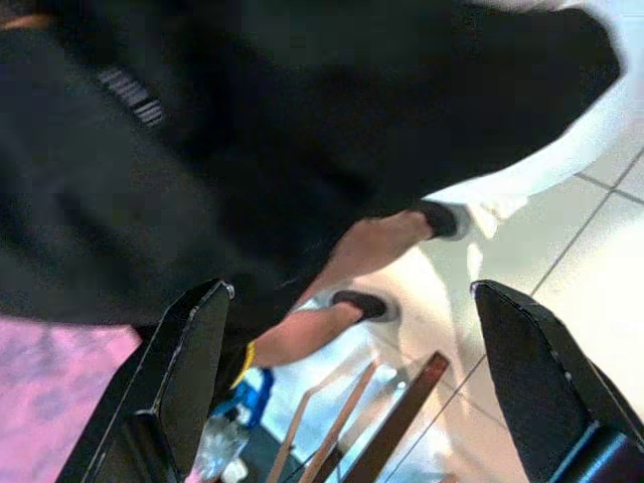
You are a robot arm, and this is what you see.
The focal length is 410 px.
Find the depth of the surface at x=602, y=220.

Depth: 59.4 centimetres.

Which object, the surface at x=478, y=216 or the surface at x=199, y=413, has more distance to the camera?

The farther one is the surface at x=478, y=216.

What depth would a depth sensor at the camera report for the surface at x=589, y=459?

The camera is 7.0 centimetres from the surface at x=589, y=459.

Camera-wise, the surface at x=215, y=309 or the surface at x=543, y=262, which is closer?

Looks like the surface at x=215, y=309.

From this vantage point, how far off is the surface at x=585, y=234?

Roughly 61.1 centimetres from the viewpoint.

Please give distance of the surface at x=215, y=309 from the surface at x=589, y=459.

It comes to 8.3 centimetres.

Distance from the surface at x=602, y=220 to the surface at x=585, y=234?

Looks like 3.0 centimetres.

